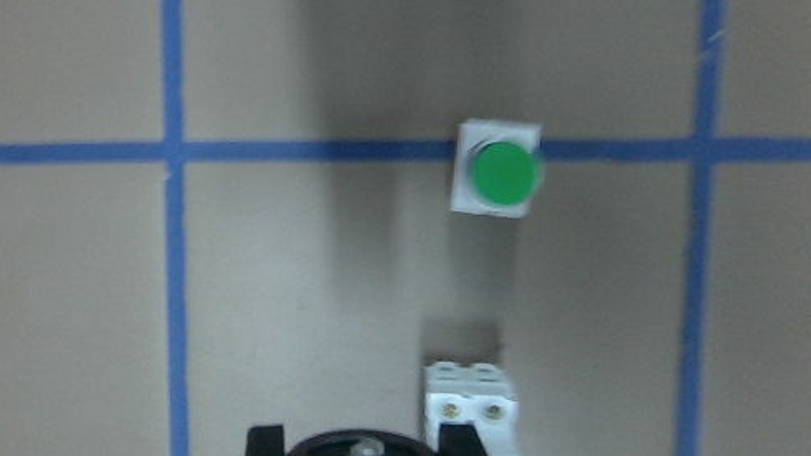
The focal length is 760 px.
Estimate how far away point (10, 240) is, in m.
0.360
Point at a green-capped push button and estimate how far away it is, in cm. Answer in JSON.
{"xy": [502, 169], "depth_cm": 30.5}
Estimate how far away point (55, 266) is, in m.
0.360
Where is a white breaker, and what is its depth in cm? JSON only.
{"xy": [463, 395], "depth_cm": 31.7}
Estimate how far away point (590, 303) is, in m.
0.336
